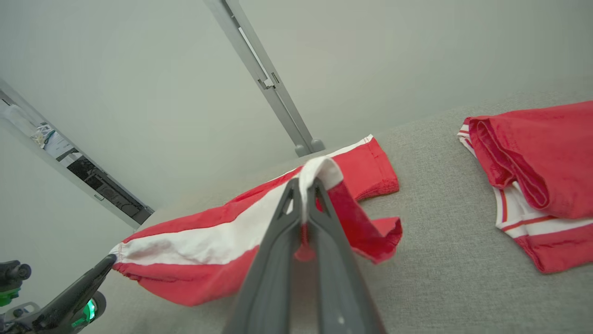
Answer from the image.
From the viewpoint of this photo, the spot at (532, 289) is 164 millimeters away.
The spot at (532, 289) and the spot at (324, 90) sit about 642 millimeters from each other.
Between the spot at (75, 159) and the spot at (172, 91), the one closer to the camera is the spot at (172, 91).
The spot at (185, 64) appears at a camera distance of 737 millimeters.
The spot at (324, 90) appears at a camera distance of 708 millimeters.
